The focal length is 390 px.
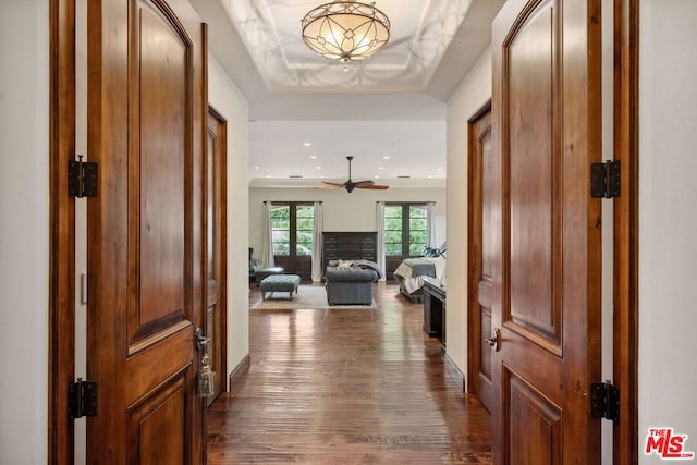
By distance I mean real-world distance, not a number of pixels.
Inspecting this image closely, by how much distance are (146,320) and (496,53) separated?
1710 mm

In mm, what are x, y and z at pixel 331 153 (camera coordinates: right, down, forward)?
(-329, -1547, 7504)

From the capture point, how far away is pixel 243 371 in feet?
11.6

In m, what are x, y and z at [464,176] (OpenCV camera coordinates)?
(0.97, -0.47, 3.23)

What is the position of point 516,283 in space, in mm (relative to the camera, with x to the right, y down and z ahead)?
(639, 194, 1464)

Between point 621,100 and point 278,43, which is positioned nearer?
point 621,100

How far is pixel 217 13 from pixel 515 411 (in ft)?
8.23

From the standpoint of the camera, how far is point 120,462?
111 cm

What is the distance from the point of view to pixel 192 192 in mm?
1501

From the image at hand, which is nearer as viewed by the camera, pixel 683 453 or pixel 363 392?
pixel 683 453

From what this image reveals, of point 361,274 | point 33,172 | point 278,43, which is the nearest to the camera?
point 33,172

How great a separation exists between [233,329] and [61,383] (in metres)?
2.34

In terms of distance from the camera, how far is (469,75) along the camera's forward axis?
303 cm

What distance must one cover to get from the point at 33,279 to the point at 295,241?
1047 cm

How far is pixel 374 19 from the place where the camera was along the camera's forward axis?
2.24 meters

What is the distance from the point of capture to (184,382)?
148 centimetres

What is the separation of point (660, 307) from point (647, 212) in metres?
0.24

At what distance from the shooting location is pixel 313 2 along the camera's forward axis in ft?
8.50

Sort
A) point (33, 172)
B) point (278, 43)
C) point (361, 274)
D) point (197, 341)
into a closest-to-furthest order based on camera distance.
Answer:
point (33, 172)
point (197, 341)
point (278, 43)
point (361, 274)

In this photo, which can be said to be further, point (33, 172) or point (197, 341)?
point (197, 341)

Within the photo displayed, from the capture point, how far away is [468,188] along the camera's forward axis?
3125 mm

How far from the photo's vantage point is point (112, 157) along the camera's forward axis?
3.50 feet

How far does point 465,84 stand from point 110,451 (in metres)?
3.20
